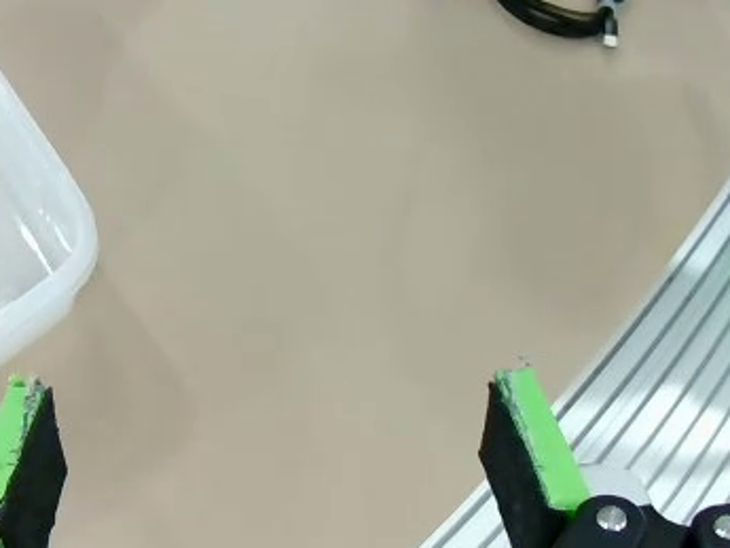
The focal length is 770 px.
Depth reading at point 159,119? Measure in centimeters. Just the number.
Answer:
54.2
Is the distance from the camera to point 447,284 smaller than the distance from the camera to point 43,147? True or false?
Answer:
False
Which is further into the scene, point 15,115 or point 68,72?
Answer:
point 68,72
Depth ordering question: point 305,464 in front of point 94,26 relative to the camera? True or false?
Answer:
True
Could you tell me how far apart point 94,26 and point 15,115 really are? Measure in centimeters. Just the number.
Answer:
19.3
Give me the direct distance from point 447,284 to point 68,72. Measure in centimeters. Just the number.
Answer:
32.5
